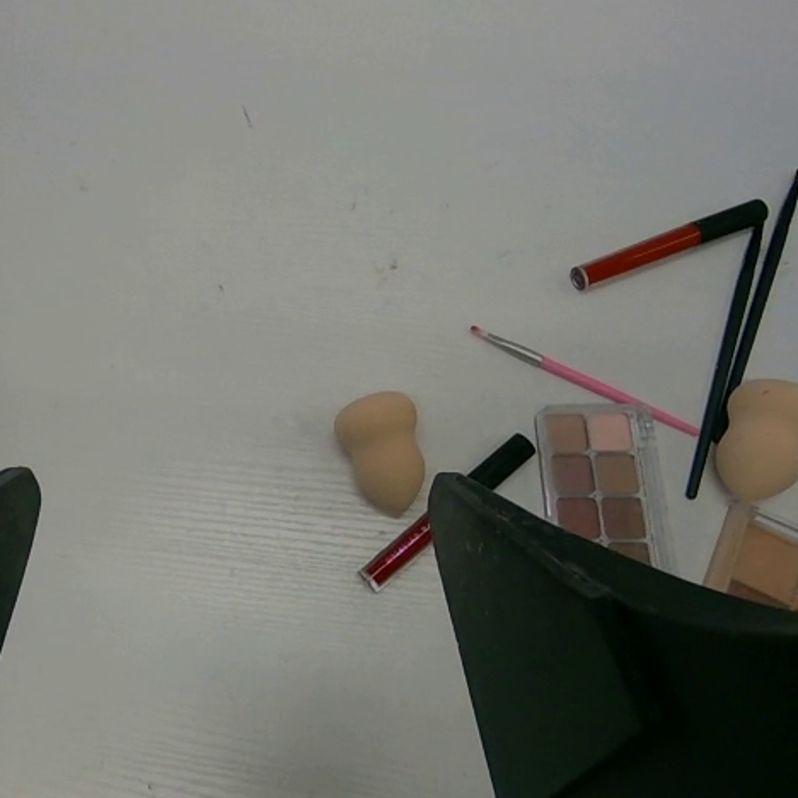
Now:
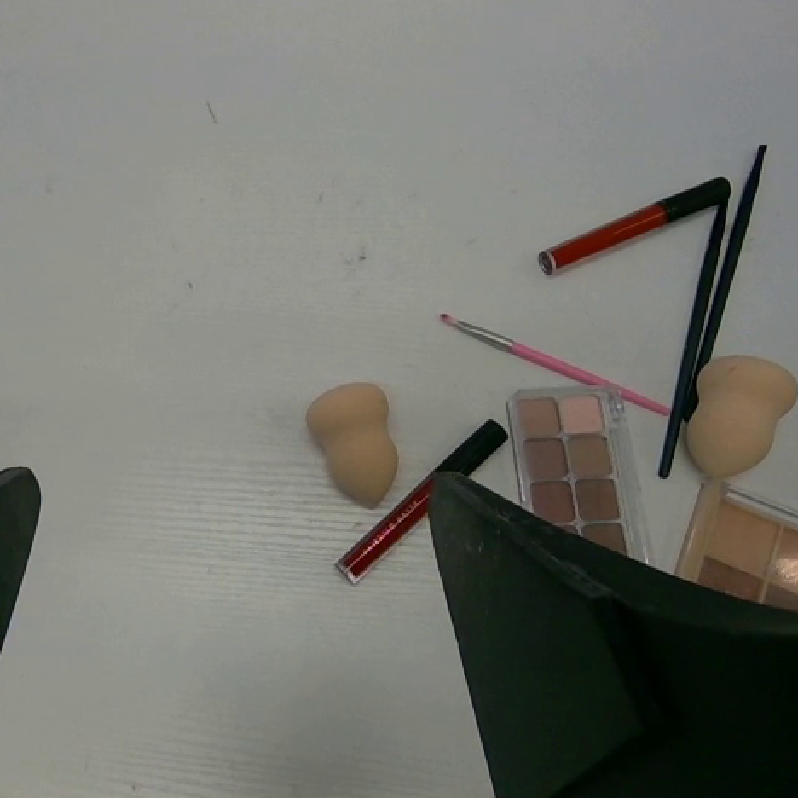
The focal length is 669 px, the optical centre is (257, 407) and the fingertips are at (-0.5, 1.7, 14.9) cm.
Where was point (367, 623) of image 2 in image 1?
[387, 631]
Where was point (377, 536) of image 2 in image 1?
[401, 545]
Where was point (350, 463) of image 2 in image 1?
[377, 472]
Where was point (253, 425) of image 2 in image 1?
[280, 430]
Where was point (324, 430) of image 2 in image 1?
[352, 438]
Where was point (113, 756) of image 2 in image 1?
[129, 754]
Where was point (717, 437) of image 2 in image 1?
[746, 460]
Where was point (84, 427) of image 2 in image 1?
[107, 424]
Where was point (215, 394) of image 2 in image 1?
[243, 398]
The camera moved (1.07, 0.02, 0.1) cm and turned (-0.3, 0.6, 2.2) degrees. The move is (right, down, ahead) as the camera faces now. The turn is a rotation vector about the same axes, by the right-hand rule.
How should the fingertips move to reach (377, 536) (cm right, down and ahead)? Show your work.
In image 1: (401, 545)
Lens distortion: small
With the camera's turn undone = (401, 545) rotated by (0.3, -0.6, -2.2) degrees = (399, 536)
Disparity in x = 399 - 377 = 22 px
Pixels from centre = 399 - 257 = 142 px
Depth = (focal length * move right - pixels from centre * move ahead) / disparity = (669 * 1.07 - 142 * 0.1) / 22 = (715.83 - 14.2) / 22 = 701.63 / 22 = 31.9 cm
Right of the camera = (x - centre x) * depth / focal length = (377 - 257) * 31.9 / 669 = 5.7 cm
Down from the camera = (y - centre y) * depth / focal length = (536 - 407) * 31.9 / 669 = 6.2 cm
Offset = (right, down, depth) - fingertips = (5.7, 6.2, 31.9) - (-0.5, 1.7, 14.9) = (6.2, 4.5, 17.0) cm
Is that point where the fingertips would close? no
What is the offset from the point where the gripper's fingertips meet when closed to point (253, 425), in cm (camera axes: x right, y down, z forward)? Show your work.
In image 1: (280, 430)
Lens distortion: small
With the camera's turn undone = (280, 430) rotated by (0.3, -0.6, -2.2) degrees = (274, 426)
Disparity in x = 274 - 253 = 21 px
Pixels from centre = 274 - 257 = 17 px
Depth = (focal length * move right - pixels from centre * move ahead) / disparity = (669 * 1.07 - 17 * 0.1) / 21 = (715.83 - 1.7) / 21 = 714.13 / 21 = 34.0 cm
Right of the camera = (x - centre x) * depth / focal length = (253 - 257) * 34.0 / 669 = -0.2 cm
Down from the camera = (y - centre y) * depth / focal length = (425 - 407) * 34.0 / 669 = 0.9 cm
Offset = (right, down, depth) - fingertips = (-0.2, 0.9, 34.0) - (-0.5, 1.7, 14.9) = (0.3, -0.8, 19.1) cm
Is that point where the fingertips would close? no
